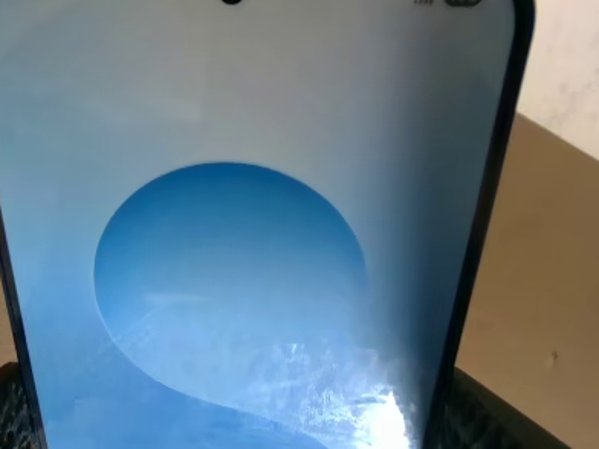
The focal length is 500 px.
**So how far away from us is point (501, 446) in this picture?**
2.9in from the camera.

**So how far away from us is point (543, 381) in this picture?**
33.3in from the camera.

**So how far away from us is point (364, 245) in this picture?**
3.1in from the camera.

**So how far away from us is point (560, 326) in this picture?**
33.4in from the camera.

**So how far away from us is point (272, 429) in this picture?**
3.7in from the camera.

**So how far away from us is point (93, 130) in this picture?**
2.7in from the camera.

